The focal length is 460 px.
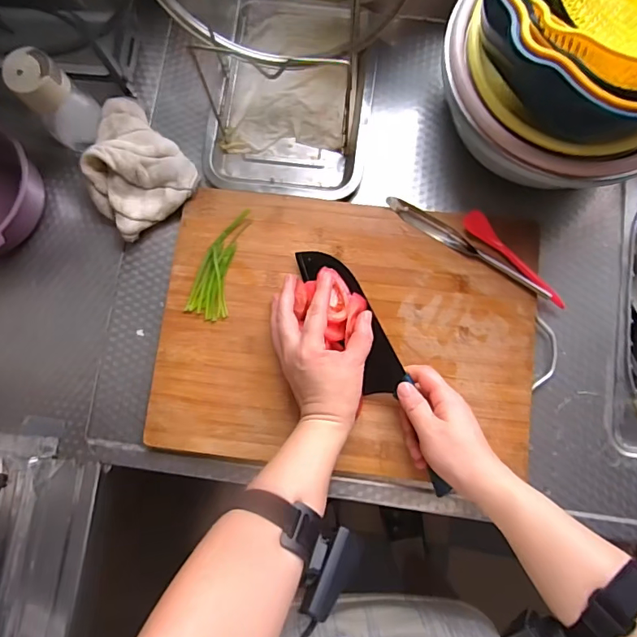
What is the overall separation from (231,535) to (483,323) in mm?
329

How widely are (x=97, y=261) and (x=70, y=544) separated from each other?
314mm

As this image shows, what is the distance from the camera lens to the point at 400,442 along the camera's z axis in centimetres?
47.2

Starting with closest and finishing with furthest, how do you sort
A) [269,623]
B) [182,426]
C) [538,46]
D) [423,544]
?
[269,623]
[538,46]
[182,426]
[423,544]

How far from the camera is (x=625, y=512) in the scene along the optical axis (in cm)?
47.9

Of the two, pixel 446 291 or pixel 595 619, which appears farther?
pixel 446 291

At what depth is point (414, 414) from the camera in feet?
1.38

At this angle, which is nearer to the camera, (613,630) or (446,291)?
(613,630)

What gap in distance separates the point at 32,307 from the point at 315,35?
0.47m

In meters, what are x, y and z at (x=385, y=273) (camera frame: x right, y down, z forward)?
(0.074, -0.050, 0.502)

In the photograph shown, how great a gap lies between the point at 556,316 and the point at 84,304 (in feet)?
1.75

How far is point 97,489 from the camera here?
502 millimetres

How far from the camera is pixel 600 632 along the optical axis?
313mm

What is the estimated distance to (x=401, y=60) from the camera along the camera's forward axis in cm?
56.4

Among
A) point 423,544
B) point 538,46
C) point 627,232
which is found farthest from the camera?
point 423,544

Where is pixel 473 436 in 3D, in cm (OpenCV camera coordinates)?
(13.4, 10.3, 39.6)

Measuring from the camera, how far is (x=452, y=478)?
38.7cm

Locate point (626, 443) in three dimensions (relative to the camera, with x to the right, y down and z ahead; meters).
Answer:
(0.338, 0.137, 0.502)

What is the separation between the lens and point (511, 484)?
368 millimetres

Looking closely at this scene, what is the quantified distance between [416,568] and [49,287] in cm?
113.1

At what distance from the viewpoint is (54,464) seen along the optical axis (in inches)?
19.78

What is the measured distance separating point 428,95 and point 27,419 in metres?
0.61
